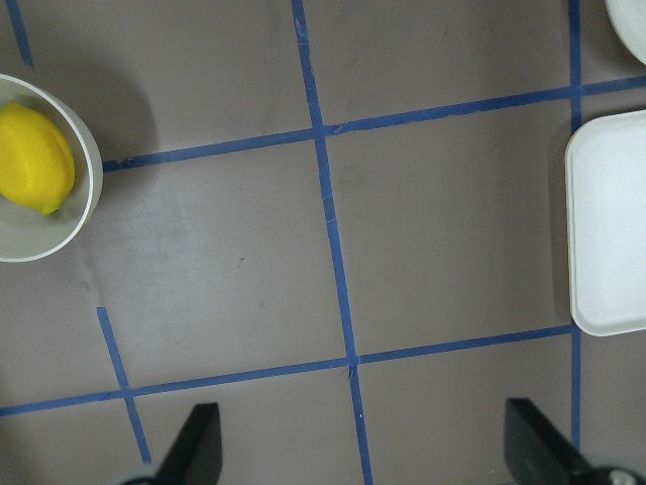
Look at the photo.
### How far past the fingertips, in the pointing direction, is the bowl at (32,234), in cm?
Looks like 26.5 centimeters.

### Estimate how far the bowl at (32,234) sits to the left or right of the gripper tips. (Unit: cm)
Close to 27.5 centimeters left.

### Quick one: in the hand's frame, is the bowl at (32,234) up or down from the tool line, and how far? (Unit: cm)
Go 3.5 centimeters up.

